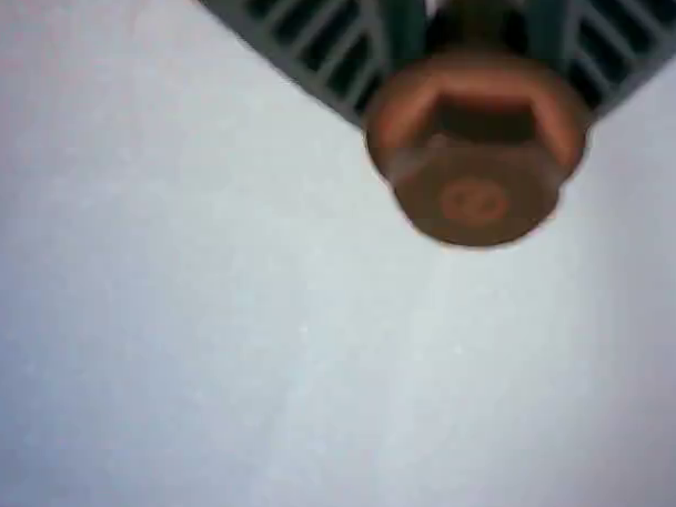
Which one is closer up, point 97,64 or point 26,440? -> point 97,64
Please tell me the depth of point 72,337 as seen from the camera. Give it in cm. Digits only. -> 21.1
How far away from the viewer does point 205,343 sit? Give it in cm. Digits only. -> 20.9
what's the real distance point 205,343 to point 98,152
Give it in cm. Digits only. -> 8.5
